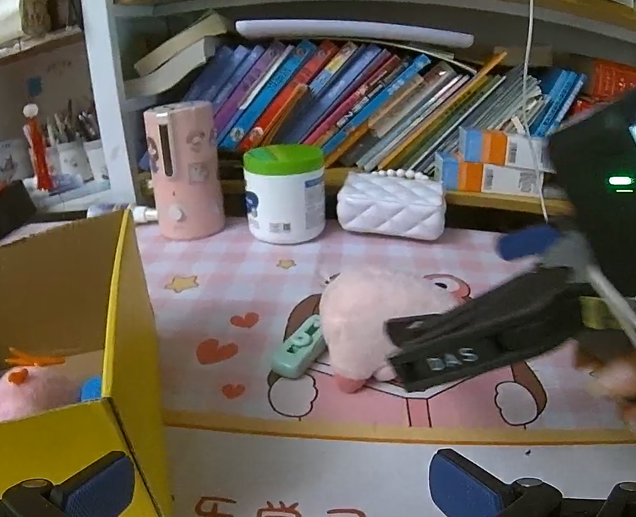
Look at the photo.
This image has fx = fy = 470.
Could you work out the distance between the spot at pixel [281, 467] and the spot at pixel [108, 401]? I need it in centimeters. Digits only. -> 14.7
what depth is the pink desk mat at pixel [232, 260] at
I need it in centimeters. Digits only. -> 51.1
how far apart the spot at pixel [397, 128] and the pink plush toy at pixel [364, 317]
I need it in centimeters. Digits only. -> 41.9
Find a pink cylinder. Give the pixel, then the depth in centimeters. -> [185, 172], 53.2 centimetres
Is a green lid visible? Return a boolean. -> True
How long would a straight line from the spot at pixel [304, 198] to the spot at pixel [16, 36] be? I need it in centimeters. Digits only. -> 47.2
